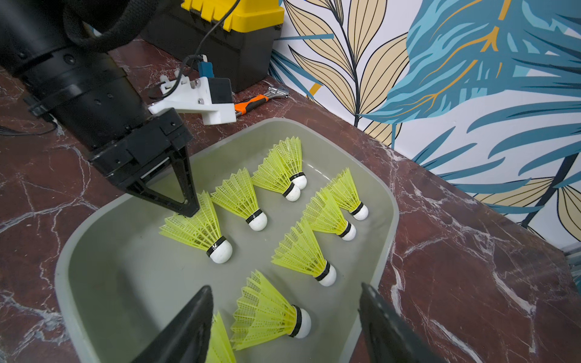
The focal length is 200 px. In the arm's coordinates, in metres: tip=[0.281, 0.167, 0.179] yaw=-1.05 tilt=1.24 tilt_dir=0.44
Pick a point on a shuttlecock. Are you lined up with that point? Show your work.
Shuttlecock: pixel (270, 311)
Spot straight below the gripper: (252, 339)
Gap right in the picture ≈ 0.014 m
Gap up in the picture ≈ 0.021 m
Picture right, in the arm's axes = (cos(yaw), sin(yaw)) = (cos(-1.05), sin(-1.05)) = (0.498, -0.867)
Picture up, in the arm's axes = (-sin(yaw), cos(yaw)) = (0.867, 0.498)
Move = gap right · picture right + gap up · picture up = 0.014 · (0.498, -0.867) + 0.021 · (0.867, 0.498) = (0.025, -0.002) m
New position = tip + move = (0.281, 0.167) + (0.025, -0.002) = (0.306, 0.165) m
Distance to move = √(0.025² + (-0.002)²) = 0.025 m
Lined up (within 0.02 m)? 0.025 ≥ 0.02, so no
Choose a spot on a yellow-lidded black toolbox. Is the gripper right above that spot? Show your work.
Yellow-lidded black toolbox: pixel (238, 18)
Spot straight below the gripper: (252, 339)
Gap right in the picture ≈ -0.095 m
Gap up in the picture ≈ 0.428 m
Picture right, in the arm's axes = (cos(yaw), sin(yaw)) = (cos(-1.05), sin(-1.05)) = (0.498, -0.867)
Picture up, in the arm's axes = (-sin(yaw), cos(yaw)) = (0.867, 0.498)
Move = gap right · picture right + gap up · picture up = -0.095 · (0.498, -0.867) + 0.428 · (0.867, 0.498) = (0.324, 0.296) m
New position = tip + move = (0.281, 0.167) + (0.324, 0.296) = (0.605, 0.463) m
Distance to move = √(0.324² + 0.296²) = 0.439 m
Lined up (within 0.02 m)? 0.439 ≥ 0.02, so no
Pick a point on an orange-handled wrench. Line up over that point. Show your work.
Orange-handled wrench: pixel (252, 102)
Spot straight below the gripper: (252, 339)
Gap right in the picture ≈ -0.048 m
Gap up in the picture ≈ 0.413 m
Picture right, in the arm's axes = (cos(yaw), sin(yaw)) = (cos(-1.05), sin(-1.05)) = (0.498, -0.867)
Picture up, in the arm's axes = (-sin(yaw), cos(yaw)) = (0.867, 0.498)
Move = gap right · picture right + gap up · picture up = -0.048 · (0.498, -0.867) + 0.413 · (0.867, 0.498) = (0.334, 0.247) m
New position = tip + move = (0.281, 0.167) + (0.334, 0.247) = (0.615, 0.414) m
Distance to move = √(0.334² + 0.247²) = 0.415 m
Lined up before the move (within 0.02 m)? 0.415 ≥ 0.02, so no
